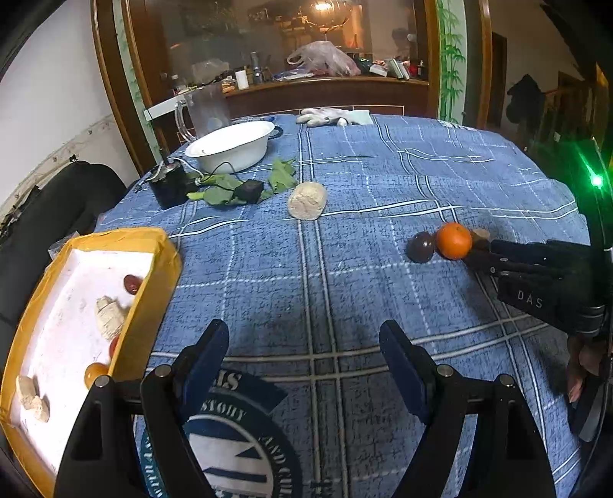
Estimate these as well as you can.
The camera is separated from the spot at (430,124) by 42.5 cm.
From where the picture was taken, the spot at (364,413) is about 11.9 cm away.
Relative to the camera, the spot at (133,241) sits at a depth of 21.5 cm.
